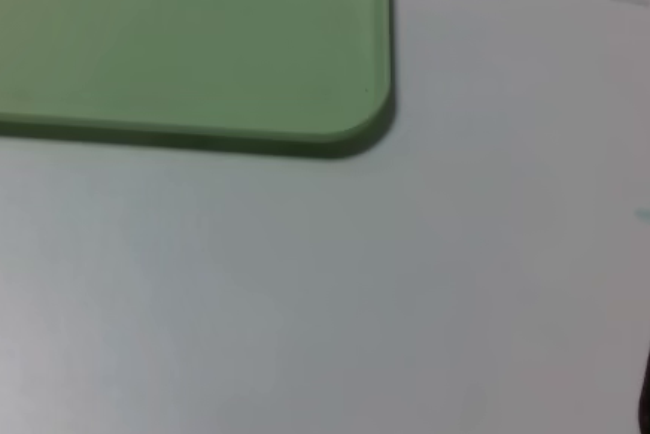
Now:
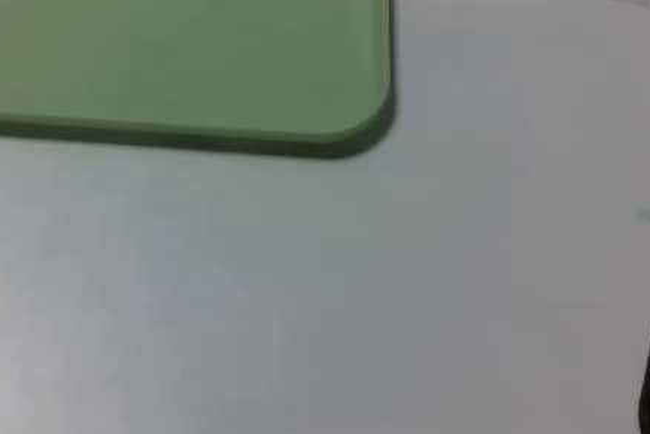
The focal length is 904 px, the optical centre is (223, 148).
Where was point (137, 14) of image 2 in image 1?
[137, 13]
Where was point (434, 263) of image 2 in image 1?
[434, 263]
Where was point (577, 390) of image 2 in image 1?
[577, 390]
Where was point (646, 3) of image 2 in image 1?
[646, 3]
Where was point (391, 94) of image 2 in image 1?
[391, 94]
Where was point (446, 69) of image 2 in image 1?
[446, 69]
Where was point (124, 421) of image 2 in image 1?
[124, 421]
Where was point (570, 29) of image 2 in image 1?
[570, 28]
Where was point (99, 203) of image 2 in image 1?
[98, 203]
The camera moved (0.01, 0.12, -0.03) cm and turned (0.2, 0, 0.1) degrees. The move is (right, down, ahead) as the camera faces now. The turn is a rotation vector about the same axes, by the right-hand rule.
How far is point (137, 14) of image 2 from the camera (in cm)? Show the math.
Match in image 1: (137, 13)
Lens distortion: small
With the camera's turn undone = (137, 13) rotated by (-0.2, 0, -0.1) degrees = (137, 16)
Parallax in y = 16 − 14 = 2 px, too small to triangulate
Estimated depth ≈ 45.6 cm
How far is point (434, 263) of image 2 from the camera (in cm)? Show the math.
Match in image 1: (434, 263)
Lens distortion: small
With the camera's turn undone = (434, 263) rotated by (-0.2, 0, -0.1) degrees = (434, 266)
Parallax in y = 266 − 263 = 3 px, too small to triangulate
Estimated depth ≈ 38.9 cm
